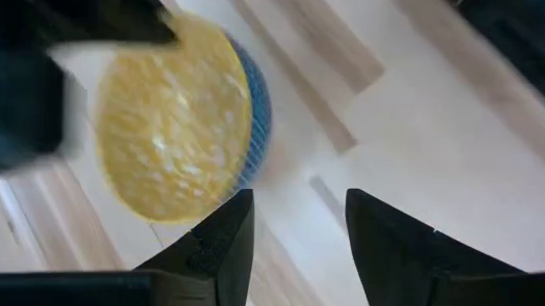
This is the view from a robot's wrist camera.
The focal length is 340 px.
the spot at pixel (92, 108) vs the spot at pixel (428, 53) farther - The spot at pixel (92, 108)
viewer distance to the spot at pixel (268, 279) - 250 mm
distance camera to the spot at pixel (267, 82) - 250 mm
the bowl located at (173, 121) depth from viewpoint - 227 mm
the bowl located at (173, 121)–the spot at pixel (428, 53) distance - 174 mm
lens-to-spot at pixel (374, 34) distance - 227 mm
